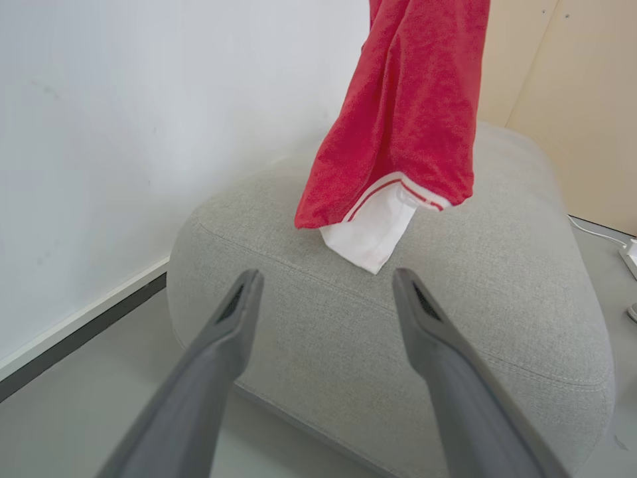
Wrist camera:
[request] whether the garment at pixel (405, 113) is farther from the viewer than the sofa at pixel (336, 354)
Reply YES or NO.
[reply] NO
[request] Need depth of the point at (505, 40) from the camera.
[reply] ~1265 mm
[request] Quick check: how far is the sofa at pixel (336, 354) from the garment at pixel (405, 113)?
[reply] ~248 mm
[request] what's the real distance the point at (630, 236) to the point at (529, 38)
[reply] ~953 mm
